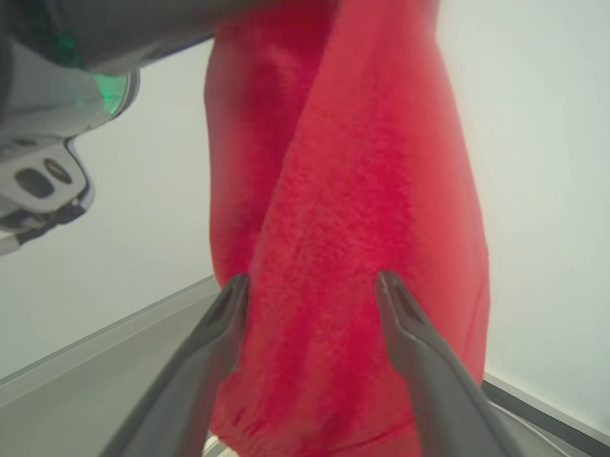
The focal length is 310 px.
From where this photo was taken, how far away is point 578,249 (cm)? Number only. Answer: 47.1
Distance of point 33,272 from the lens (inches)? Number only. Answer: 22.9
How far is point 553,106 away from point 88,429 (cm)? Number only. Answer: 98.5
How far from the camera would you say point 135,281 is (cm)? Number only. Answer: 74.4
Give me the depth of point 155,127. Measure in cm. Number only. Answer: 67.7
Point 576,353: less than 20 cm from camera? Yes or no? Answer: no
